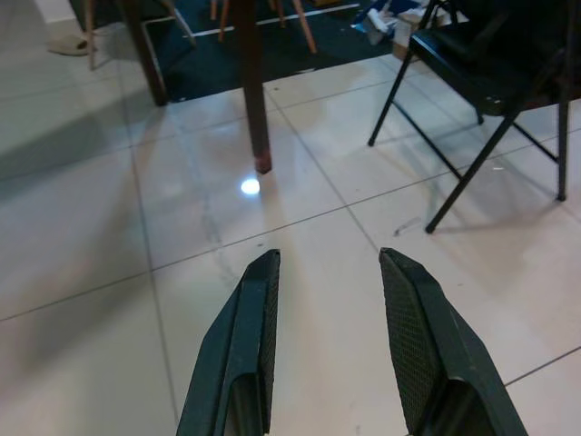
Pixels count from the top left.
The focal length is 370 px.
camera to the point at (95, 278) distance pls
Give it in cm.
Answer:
~91.0 centimetres
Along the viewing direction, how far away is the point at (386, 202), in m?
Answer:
~1.046 metres
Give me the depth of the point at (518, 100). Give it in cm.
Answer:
~73.8 centimetres
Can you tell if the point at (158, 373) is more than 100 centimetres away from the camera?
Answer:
no
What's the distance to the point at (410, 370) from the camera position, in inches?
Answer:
~3.2 inches
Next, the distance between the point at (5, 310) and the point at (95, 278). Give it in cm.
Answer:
~20.5 centimetres
